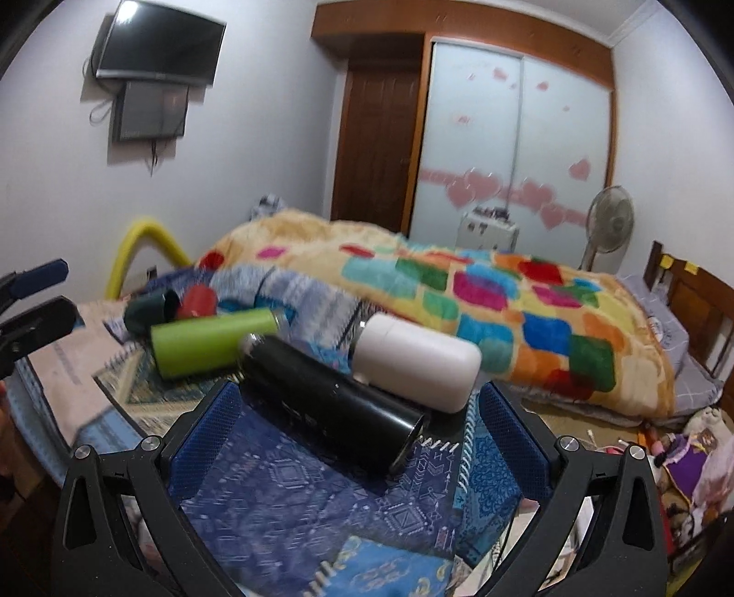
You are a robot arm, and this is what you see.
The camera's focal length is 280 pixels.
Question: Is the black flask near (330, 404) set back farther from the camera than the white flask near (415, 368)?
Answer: No.

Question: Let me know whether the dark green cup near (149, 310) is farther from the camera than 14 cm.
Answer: Yes.

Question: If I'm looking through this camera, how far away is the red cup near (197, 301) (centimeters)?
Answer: 36.8 cm.

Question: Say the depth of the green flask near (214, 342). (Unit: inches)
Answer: 11.8 in.

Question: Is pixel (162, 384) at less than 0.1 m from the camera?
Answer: No.

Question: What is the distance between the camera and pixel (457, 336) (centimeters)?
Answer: 58.3 cm.

